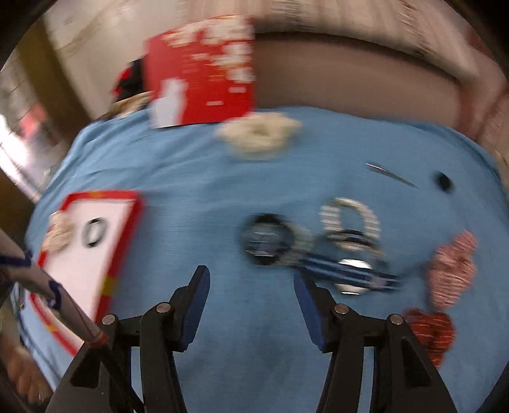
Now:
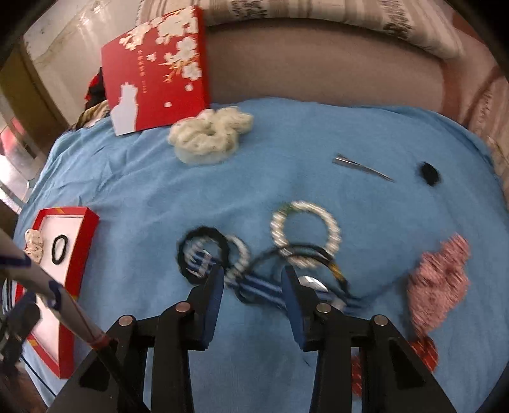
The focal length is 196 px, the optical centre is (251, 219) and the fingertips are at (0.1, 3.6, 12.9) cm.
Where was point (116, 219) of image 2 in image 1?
[164, 205]
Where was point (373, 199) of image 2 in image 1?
[400, 200]
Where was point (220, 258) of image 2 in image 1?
[282, 240]
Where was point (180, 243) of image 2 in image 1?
[242, 228]
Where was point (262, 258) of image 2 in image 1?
[317, 241]
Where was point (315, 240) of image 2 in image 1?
[358, 229]
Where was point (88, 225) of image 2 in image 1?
[132, 209]
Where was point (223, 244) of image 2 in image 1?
[285, 228]
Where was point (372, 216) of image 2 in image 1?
[400, 213]
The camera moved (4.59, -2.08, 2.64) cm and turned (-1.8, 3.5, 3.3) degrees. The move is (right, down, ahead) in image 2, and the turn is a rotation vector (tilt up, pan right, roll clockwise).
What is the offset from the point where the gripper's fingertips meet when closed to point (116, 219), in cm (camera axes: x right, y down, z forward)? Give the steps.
Match in image 1: (164, 205)
Lens distortion: too large to triangulate
Estimated depth ≈ 21.9 cm
Right of the camera ≈ -18.2 cm
Down from the camera ≈ 0.0 cm
Offset = (right, down, depth) - fingertips = (-18.2, 0.0, 21.9) - (0.1, 3.6, 12.9) = (-18.3, -3.6, 9.0) cm
Between the fingers? no
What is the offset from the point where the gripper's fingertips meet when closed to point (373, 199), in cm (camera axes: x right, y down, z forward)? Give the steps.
Match in image 1: (400, 200)
Lens distortion: too large to triangulate
Estimated depth ≈ 18.7 cm
Right of the camera ≈ 13.7 cm
Down from the camera ≈ -2.2 cm
Offset = (right, down, depth) - fingertips = (13.7, -2.2, 18.7) - (0.1, 3.6, 12.9) = (13.6, -5.8, 5.8) cm
Between the fingers? no
